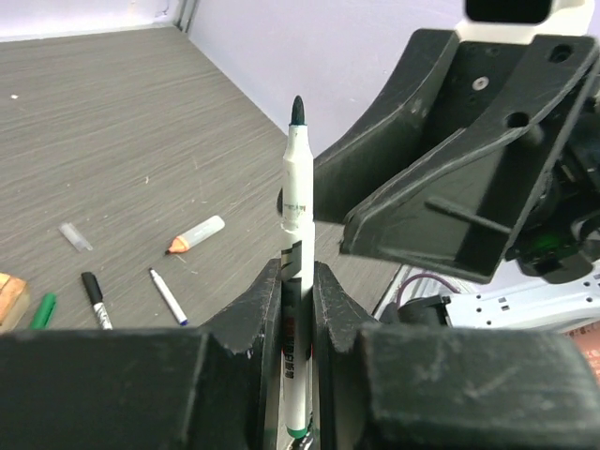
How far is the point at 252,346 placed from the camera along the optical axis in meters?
0.06

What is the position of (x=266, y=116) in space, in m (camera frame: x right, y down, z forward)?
(-0.072, -0.235, 0.786)

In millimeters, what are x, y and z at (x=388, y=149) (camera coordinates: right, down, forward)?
(38, -34, 160)

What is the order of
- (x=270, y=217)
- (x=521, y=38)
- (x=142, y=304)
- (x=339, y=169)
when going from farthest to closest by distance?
(x=270, y=217) → (x=142, y=304) → (x=521, y=38) → (x=339, y=169)

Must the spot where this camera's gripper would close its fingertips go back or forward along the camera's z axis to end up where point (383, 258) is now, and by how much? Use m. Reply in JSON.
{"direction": "back", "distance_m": 0.027}

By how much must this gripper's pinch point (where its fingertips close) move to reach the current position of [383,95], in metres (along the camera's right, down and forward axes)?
(0.040, -0.077, 0.018)

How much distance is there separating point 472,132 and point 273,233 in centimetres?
49.1

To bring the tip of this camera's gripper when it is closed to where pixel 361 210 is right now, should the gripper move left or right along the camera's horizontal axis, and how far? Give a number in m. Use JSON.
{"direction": "right", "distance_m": 0.021}

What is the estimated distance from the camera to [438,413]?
0.03m

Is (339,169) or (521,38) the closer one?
(339,169)

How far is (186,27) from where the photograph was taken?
32.86 inches

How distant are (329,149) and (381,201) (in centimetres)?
4.0

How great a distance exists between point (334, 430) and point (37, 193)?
519 millimetres

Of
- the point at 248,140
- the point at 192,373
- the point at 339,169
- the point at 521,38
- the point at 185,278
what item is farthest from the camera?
the point at 248,140

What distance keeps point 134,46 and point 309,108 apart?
0.36 m

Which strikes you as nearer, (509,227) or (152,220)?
(509,227)

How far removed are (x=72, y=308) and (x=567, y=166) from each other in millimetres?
468

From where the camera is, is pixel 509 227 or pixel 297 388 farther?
pixel 509 227

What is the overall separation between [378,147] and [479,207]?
49mm

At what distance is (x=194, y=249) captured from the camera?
1.709ft

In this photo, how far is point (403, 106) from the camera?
0.16 m

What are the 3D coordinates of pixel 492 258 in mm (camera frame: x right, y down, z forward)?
(79, 13, 150)

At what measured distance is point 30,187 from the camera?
45.4 cm

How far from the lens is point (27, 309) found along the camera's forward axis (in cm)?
38.3

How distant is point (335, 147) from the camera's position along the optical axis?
5.75 inches

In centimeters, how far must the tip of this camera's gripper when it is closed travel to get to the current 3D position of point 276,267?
1.8

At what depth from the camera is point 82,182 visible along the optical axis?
0.49 m
